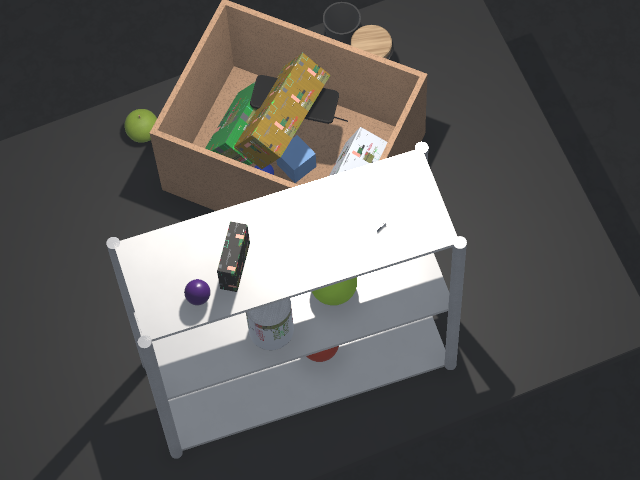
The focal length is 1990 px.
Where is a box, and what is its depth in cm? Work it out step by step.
Pixel: (282, 111)
Edges: (252, 160), (313, 61)
Size in pixels = √((313 − 252)² + (160 − 61)²) = 116 px
Real size ≈ 21.4 cm
Depth = focal length × real size ÷ size in pixels = 1990 × 21.4 ÷ 116 = 367.1 cm
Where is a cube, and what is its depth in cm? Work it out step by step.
Pixel: (297, 159)
Edges: (285, 171), (309, 147)
Size in pixels = √((309 − 285)² + (171 − 147)²) = 34 px
Real size ≈ 6.4 cm
Depth = focal length × real size ÷ size in pixels = 1990 × 6.4 ÷ 34 = 374.6 cm
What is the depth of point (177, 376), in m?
3.240
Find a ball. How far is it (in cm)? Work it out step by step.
Pixel: (197, 292)
Edges: (188, 283), (206, 301)
Size in pixels = √((206 − 188)² + (301 − 283)²) = 25 px
Real size ≈ 3.9 cm
Depth = focal length × real size ÷ size in pixels = 1990 × 3.9 ÷ 25 = 310.4 cm
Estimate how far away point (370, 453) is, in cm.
344.3
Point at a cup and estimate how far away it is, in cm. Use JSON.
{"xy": [341, 21], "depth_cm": 376.1}
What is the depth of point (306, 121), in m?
3.725
